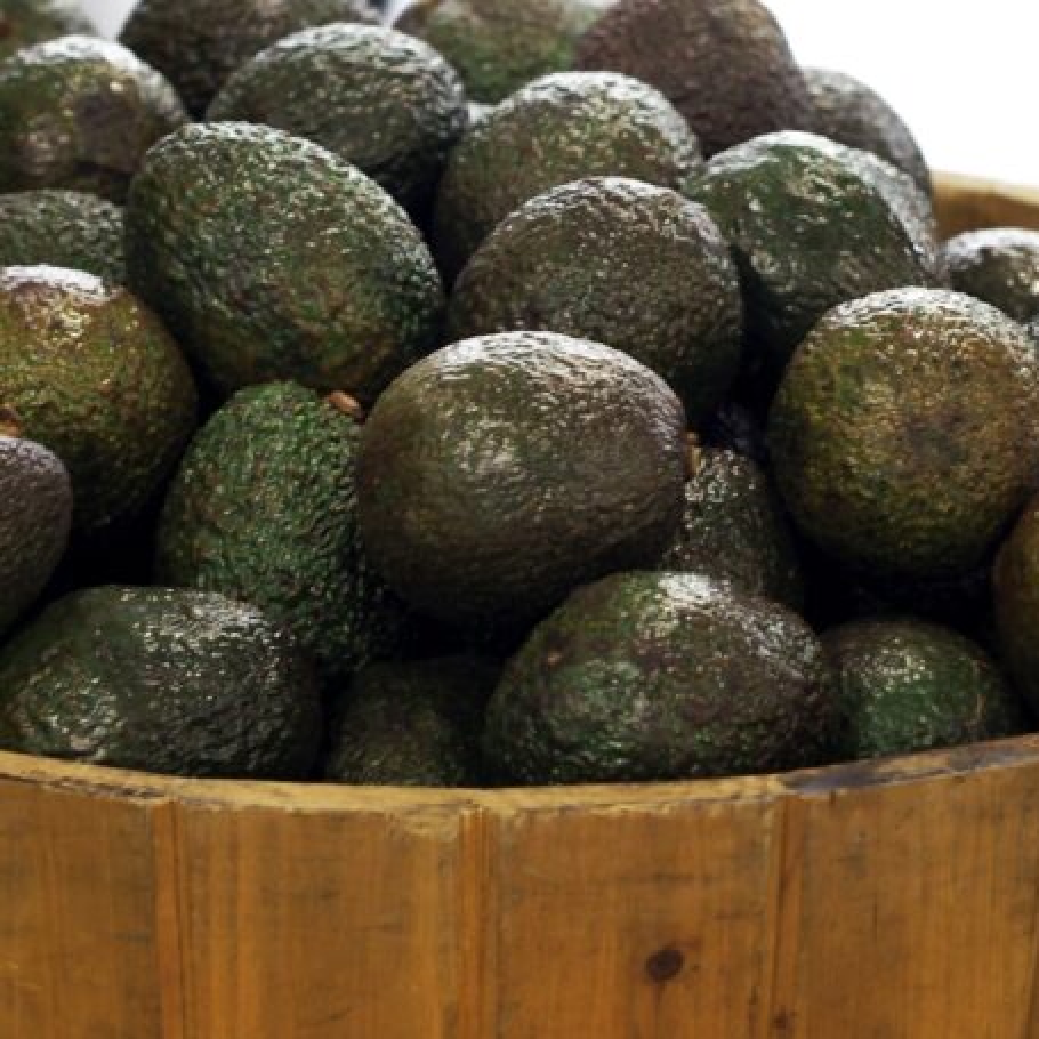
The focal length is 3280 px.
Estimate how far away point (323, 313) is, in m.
0.958
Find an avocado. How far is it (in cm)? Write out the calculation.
Location: (663, 686)
Edge pixels: (489, 699), (823, 672)
Size in the image = √((823 - 489)² + (699 - 672)²) = 335 px
Actual size ≈ 8.8 cm
Depth = focal length × actual size / size in the image = 3280 × 8.8 / 335 = 86.2 cm
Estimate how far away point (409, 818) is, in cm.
79.9
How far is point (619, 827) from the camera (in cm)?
80.7
